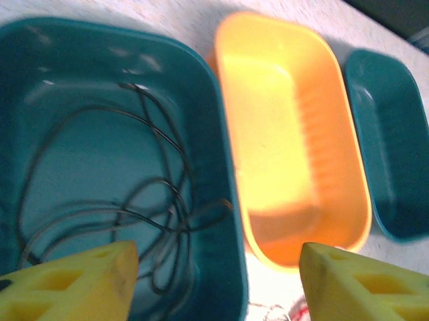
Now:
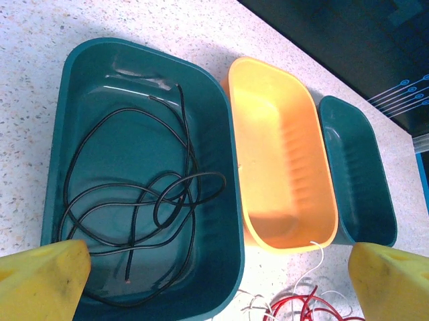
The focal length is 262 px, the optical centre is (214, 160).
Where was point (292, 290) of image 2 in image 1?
hidden
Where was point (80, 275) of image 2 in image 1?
on the gripper
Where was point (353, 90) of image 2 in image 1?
[389, 30]
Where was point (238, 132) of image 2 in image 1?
[241, 112]
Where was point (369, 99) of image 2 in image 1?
[411, 39]
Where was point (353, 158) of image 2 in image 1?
[389, 122]
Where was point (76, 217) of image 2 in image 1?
[35, 258]
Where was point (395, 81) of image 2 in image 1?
out of view
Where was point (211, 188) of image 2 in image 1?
[205, 197]
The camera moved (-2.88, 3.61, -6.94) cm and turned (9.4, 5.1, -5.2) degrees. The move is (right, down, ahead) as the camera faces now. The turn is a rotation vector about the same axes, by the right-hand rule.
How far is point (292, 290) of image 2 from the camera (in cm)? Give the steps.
In image 1: hidden, so can't triangulate
Depth ≈ 34.9 cm
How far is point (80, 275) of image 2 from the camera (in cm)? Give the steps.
In image 1: it moves with the camera, so can't triangulate
Depth ≈ 9.0 cm
